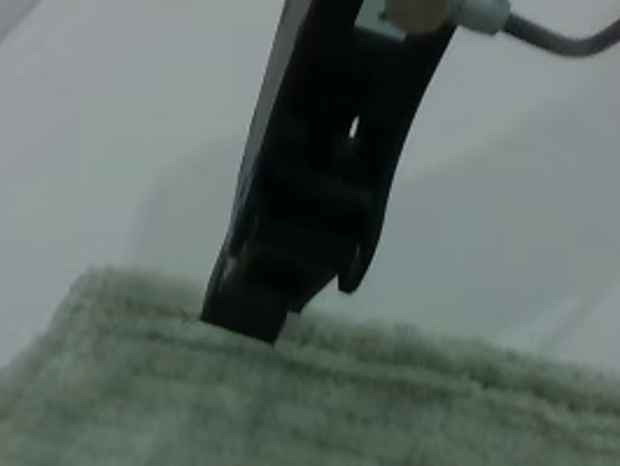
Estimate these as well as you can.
**Would you say the point at (99, 464) or the point at (110, 236) is farther from the camera?**
The point at (110, 236).

**Would you say the point at (495, 401) or the point at (148, 266) is farther from the camera?**
The point at (148, 266).

**Would you say the point at (50, 189) or the point at (469, 248) is farther from the camera?**
The point at (50, 189).

**How far off is the point at (495, 401) from the point at (64, 422)? No need to be exact.**
~0.11m.

**what is distance of the point at (64, 422) to the camera
No need to be exact.**
~0.36m.

**I want to know how far the point at (110, 236) is from the point at (50, 189). No need to be exact.**
~0.04m.

**How far do you reckon the point at (99, 464) is from the point at (148, 266)? No need to be exact.**
~0.08m.

